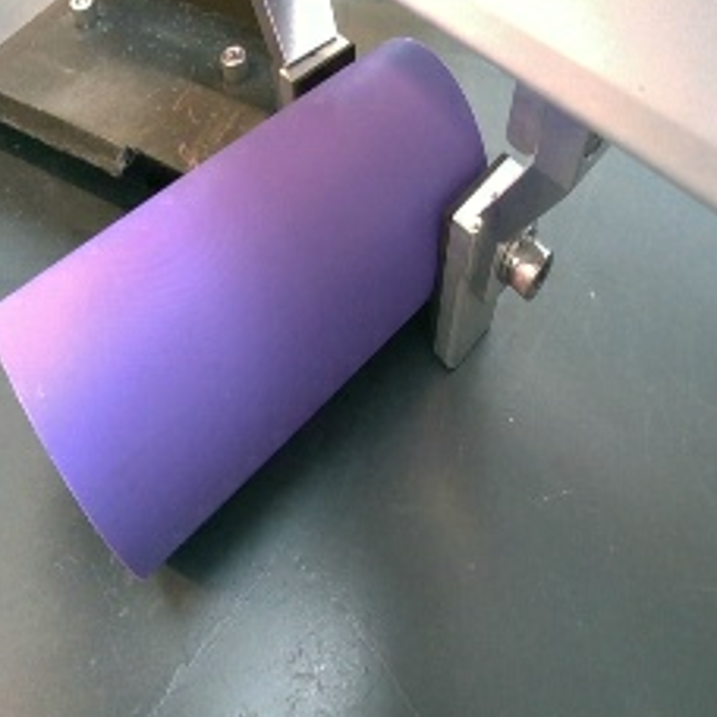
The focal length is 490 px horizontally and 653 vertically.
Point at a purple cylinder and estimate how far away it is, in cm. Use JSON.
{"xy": [158, 366], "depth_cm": 8.8}
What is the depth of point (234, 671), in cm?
10.3
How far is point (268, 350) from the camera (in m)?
0.10
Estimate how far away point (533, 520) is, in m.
0.12
